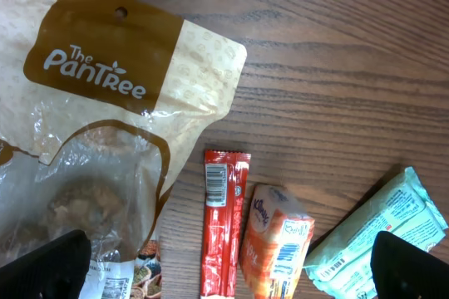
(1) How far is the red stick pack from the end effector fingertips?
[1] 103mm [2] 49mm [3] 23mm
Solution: [1] 103mm
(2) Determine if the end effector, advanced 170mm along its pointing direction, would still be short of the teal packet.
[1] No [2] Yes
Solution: [1] No
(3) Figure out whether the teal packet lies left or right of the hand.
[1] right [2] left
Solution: [1] right
